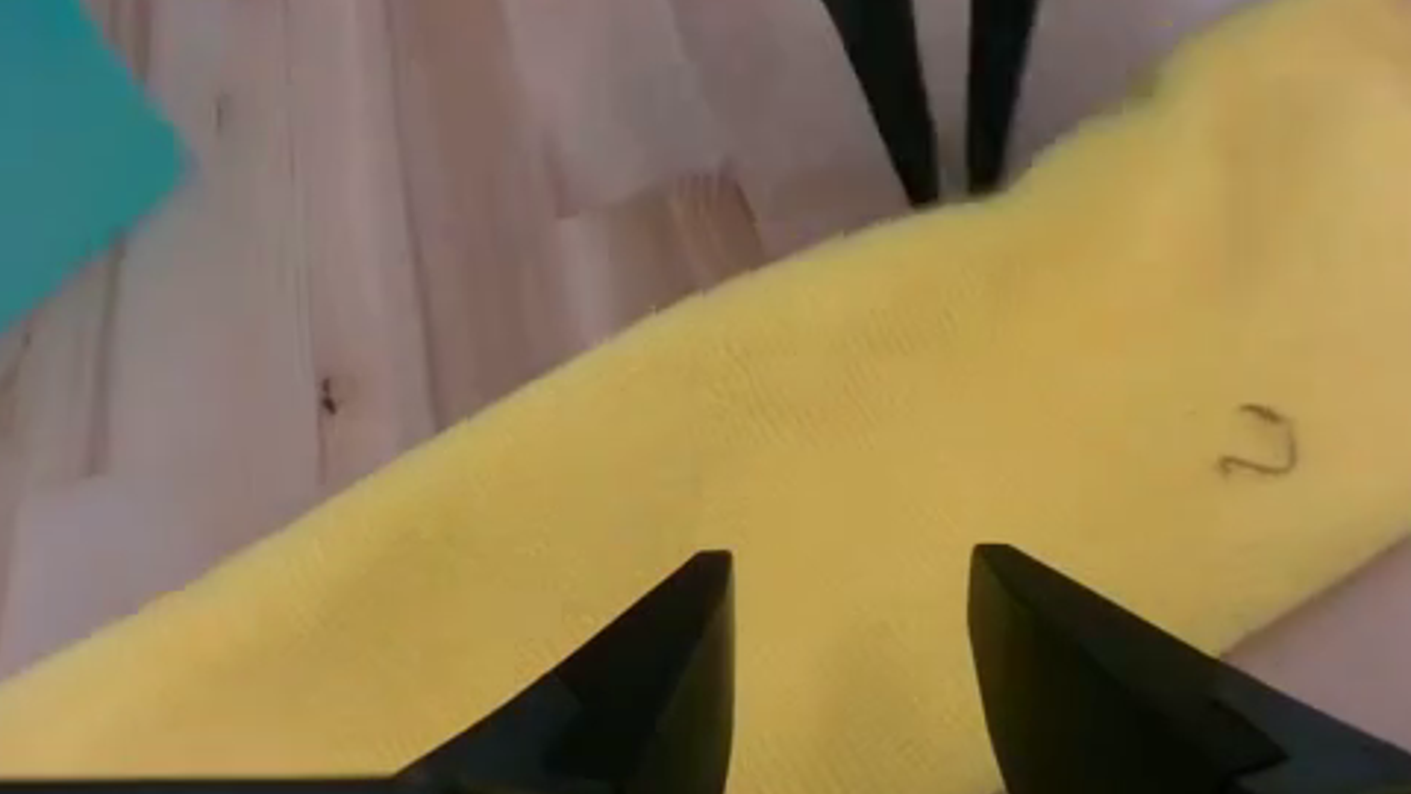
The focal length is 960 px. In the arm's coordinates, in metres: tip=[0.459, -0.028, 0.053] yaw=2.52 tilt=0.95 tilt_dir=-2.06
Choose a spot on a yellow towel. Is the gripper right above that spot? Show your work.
Yellow towel: pixel (1341, 242)
Spot straight below the gripper: (879, 702)
Error right in the image ≈ 0.088 m
Error up in the image ≈ 0.074 m
Image right, in the arm's axes = (cos(yaw), sin(yaw)) = (cos(2.52), sin(2.52)) = (-0.813, 0.582)
Image up, in the arm's axes = (-sin(yaw), cos(yaw)) = (-0.582, -0.813)
Move = error right × image right + error up × image up = 0.088 × (-0.813, 0.582) + 0.074 × (-0.582, -0.813) = (-0.115, -0.009) m
Goal = tip + move = (0.459, -0.028) + (-0.115, -0.009) = (0.344, -0.037) m
Distance to move = √((-0.115)² + (-0.009)²) = 0.115 m
Lined up (within 0.02 m)? 0.115 ≥ 0.02, so no
